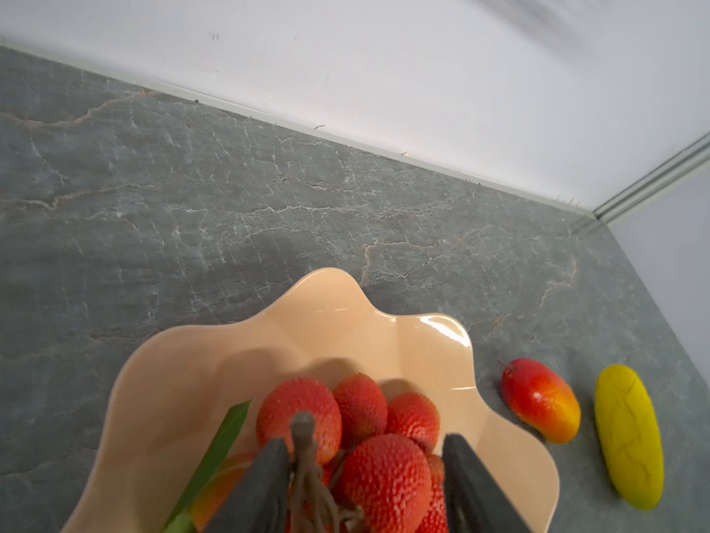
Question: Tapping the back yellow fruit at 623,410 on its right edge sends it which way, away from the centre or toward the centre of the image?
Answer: Toward the centre.

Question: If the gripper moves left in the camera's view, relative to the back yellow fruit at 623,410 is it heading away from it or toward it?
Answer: Away from it.

